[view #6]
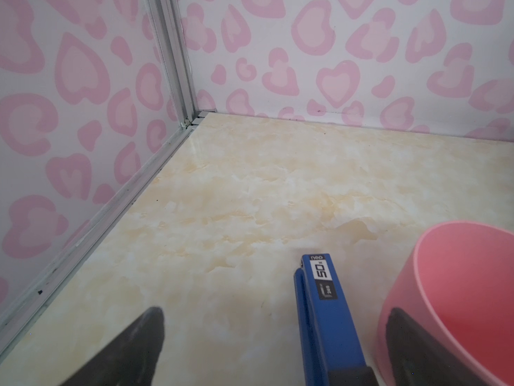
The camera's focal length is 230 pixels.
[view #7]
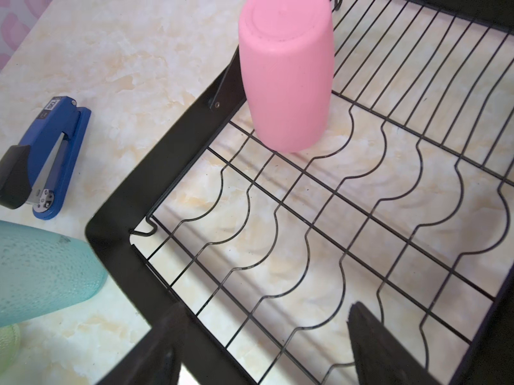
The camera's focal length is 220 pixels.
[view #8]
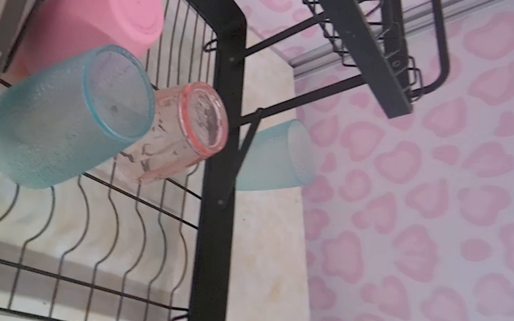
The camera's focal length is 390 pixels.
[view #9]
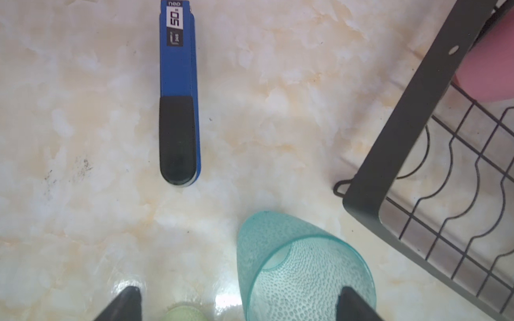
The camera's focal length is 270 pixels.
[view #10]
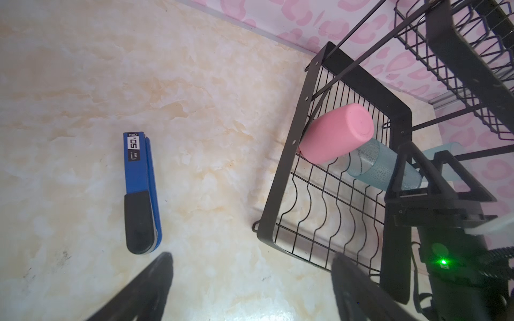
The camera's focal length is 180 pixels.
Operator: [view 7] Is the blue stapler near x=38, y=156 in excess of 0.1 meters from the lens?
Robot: yes
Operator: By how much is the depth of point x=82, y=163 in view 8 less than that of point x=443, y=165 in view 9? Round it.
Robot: 0.07 meters
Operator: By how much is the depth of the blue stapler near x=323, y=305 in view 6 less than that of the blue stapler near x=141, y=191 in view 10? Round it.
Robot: 0.06 meters
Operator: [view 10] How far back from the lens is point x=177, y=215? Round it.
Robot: 0.27 meters
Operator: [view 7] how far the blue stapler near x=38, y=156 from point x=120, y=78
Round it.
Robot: 0.15 meters
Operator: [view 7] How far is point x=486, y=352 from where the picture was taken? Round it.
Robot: 0.14 meters
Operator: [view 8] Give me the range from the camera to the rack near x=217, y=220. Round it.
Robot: 0.45 meters
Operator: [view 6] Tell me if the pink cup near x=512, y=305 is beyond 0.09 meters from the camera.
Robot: yes
